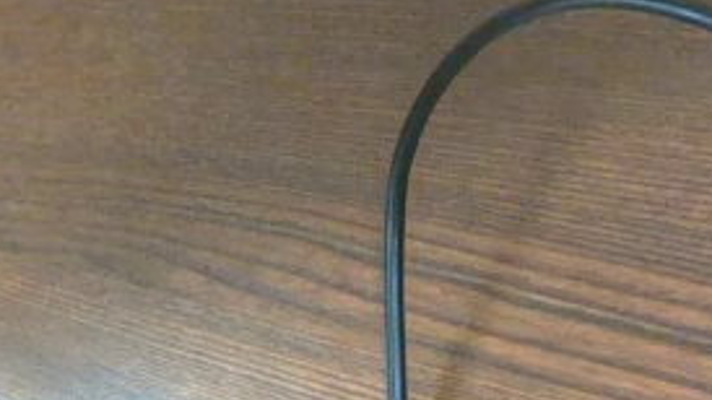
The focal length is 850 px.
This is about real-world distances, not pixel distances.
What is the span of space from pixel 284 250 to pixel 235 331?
3.4 cm

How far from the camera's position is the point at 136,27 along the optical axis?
33.5cm

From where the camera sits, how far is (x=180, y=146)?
0.32 metres

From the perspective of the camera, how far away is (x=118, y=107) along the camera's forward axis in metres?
0.33

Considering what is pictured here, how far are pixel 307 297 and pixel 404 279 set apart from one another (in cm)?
3.5

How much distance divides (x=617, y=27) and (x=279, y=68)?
0.379 feet

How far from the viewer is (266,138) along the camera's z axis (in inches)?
11.78

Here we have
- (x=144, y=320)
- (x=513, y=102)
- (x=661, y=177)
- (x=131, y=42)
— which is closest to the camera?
(x=661, y=177)

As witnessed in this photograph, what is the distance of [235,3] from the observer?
0.32 metres

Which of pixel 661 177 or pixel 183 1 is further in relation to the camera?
pixel 183 1

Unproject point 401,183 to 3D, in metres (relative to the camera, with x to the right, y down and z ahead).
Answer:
(0.014, -0.006, 0.273)

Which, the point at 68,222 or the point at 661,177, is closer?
the point at 661,177

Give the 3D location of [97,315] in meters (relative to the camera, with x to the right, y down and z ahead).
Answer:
(-0.101, 0.045, 0.323)

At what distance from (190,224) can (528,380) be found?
5.26 inches

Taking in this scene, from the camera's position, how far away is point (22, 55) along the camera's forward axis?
0.36 m

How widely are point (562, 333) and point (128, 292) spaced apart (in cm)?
16.3

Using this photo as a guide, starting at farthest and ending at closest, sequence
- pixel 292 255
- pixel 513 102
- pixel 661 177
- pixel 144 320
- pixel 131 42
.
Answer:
pixel 131 42 → pixel 144 320 → pixel 292 255 → pixel 513 102 → pixel 661 177

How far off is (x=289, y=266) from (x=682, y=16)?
0.471ft

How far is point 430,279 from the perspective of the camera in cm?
26.4

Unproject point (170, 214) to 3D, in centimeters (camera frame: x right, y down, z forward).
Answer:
(-7.0, 0.5, 31.4)

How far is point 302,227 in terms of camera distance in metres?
0.29

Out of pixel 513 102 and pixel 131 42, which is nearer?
pixel 513 102

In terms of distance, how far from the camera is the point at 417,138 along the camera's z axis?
27.3 centimetres
